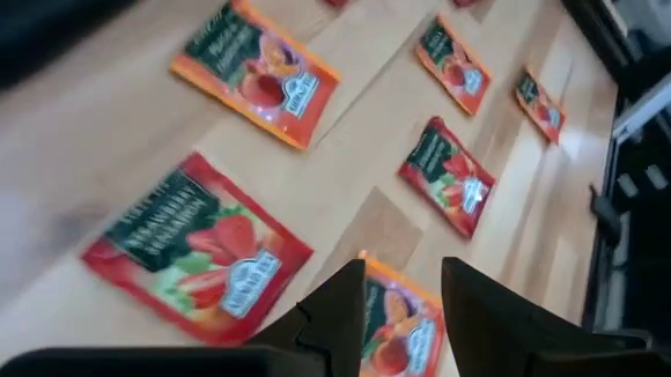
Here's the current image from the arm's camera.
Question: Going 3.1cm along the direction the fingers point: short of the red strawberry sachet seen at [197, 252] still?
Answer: yep

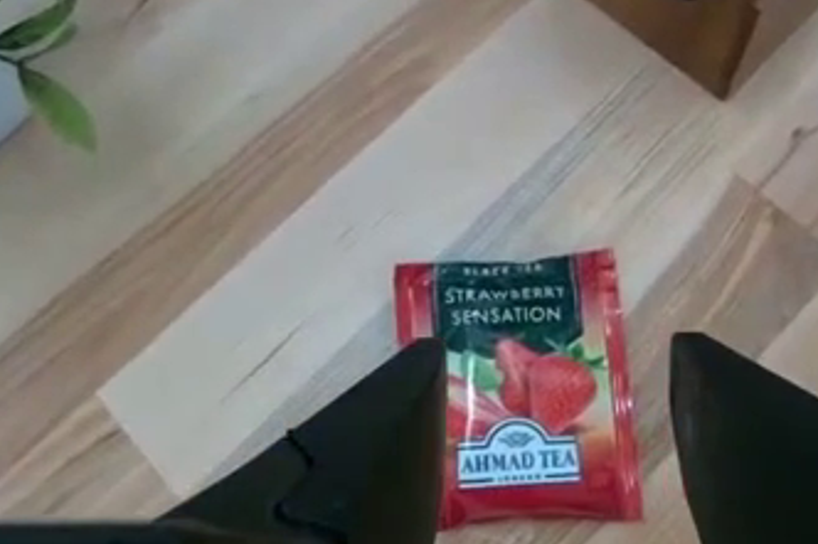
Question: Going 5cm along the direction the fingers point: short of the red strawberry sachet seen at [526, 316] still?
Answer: yep

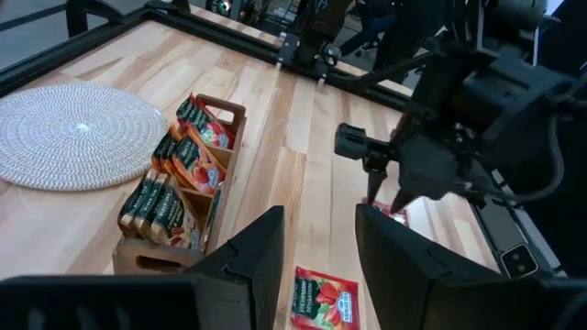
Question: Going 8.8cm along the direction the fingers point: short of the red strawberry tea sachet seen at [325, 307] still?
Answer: yep

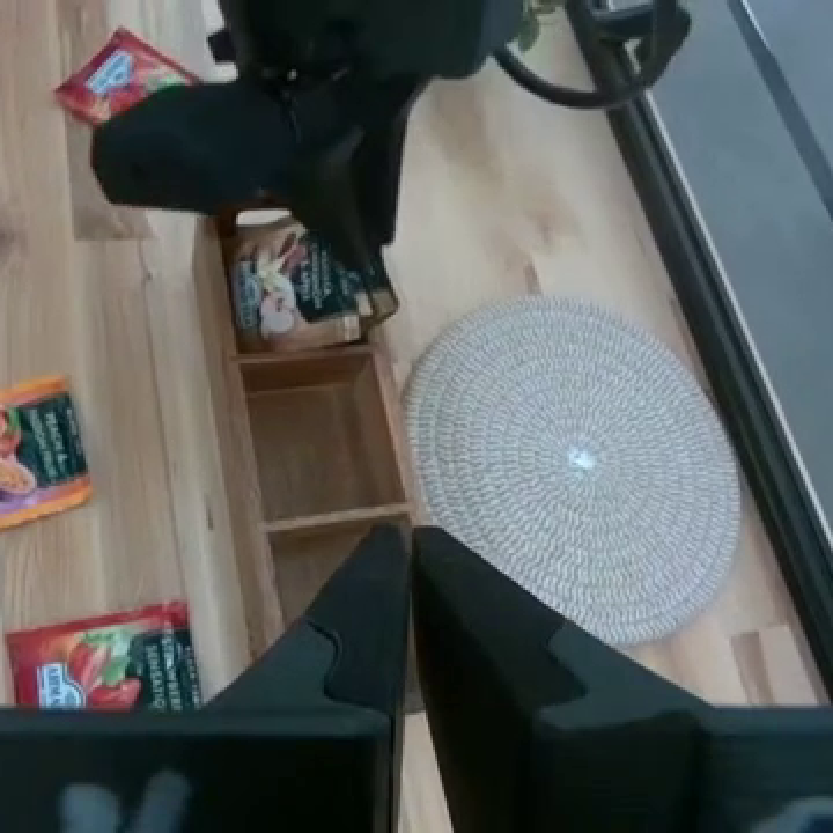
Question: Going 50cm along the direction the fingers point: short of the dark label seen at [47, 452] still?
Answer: nope

